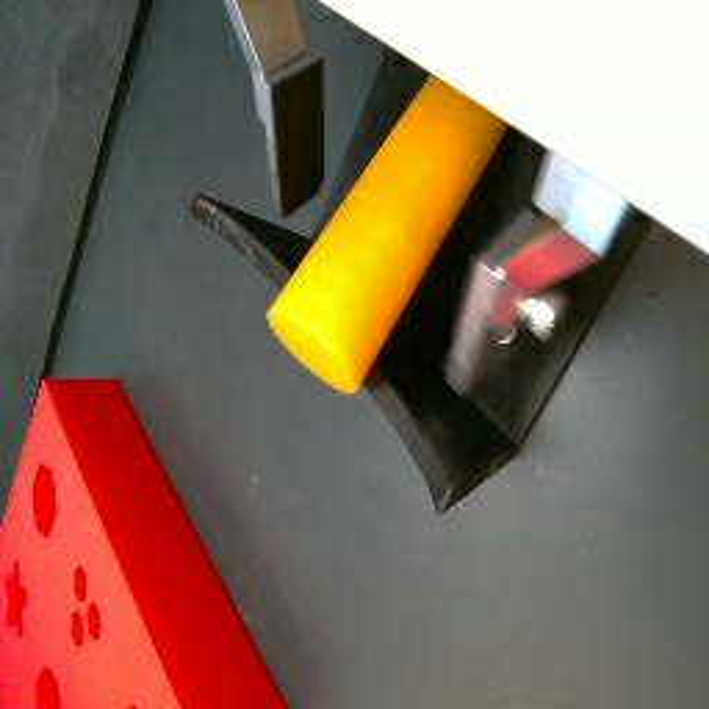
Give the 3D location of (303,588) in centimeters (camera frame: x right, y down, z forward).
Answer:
(-2.2, 9.0, 22.4)

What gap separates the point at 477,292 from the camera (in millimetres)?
115

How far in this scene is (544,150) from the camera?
0.157m

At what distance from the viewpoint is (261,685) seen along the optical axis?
0.746 feet

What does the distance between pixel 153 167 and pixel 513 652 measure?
0.304 metres

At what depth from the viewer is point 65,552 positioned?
26.0cm

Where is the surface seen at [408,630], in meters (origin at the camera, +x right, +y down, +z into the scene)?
(0.028, 0.090, 0.191)

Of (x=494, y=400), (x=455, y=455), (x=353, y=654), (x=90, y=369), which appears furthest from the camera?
(x=90, y=369)

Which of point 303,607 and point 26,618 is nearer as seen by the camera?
point 303,607

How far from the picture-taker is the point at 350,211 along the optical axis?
13.2cm

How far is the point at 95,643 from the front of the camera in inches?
9.46

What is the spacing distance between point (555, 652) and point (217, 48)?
29.5cm

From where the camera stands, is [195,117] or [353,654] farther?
[195,117]

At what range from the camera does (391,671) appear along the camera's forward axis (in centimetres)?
19.5

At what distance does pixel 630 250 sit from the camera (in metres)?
0.142

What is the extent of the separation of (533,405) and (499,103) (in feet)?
0.342

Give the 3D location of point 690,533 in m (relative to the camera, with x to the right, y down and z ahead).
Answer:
(0.110, 0.042, 0.137)

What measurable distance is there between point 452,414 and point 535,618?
0.239ft

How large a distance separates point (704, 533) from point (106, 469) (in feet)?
0.951

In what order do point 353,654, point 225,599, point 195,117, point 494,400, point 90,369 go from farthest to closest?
point 90,369, point 195,117, point 225,599, point 353,654, point 494,400

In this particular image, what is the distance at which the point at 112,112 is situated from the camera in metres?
0.325

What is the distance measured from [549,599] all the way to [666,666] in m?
0.036

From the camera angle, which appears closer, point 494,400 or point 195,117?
point 494,400
